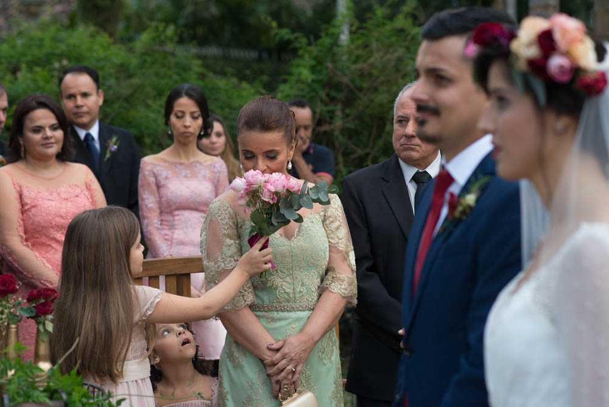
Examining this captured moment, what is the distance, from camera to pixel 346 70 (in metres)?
9.28

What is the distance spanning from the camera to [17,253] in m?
4.84

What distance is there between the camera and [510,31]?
199 centimetres

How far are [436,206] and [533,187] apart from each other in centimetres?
55

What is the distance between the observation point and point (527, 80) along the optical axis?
1.91 metres

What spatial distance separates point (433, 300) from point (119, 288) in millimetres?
1740

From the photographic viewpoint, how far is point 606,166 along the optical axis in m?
1.82

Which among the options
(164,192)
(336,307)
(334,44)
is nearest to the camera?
(336,307)

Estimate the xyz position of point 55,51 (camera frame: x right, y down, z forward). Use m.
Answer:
(-3.52, -2.14, 10.02)

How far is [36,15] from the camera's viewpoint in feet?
53.4

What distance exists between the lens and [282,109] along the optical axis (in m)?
3.78

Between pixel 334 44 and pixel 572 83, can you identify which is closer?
pixel 572 83

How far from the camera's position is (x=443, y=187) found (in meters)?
2.52

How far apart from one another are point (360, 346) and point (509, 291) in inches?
87.0

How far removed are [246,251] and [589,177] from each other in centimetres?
216

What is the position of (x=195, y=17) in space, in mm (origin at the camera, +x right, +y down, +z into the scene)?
(-3557, -6069, 23250)

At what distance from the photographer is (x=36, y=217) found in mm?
4957

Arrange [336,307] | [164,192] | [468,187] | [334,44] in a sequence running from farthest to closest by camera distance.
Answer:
[334,44] → [164,192] → [336,307] → [468,187]

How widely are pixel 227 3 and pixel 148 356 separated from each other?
20.5m

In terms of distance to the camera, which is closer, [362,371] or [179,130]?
[362,371]

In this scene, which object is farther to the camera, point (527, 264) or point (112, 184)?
point (112, 184)

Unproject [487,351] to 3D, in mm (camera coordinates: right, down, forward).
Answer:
(501, 404, 1943)

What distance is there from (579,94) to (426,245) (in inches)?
32.6
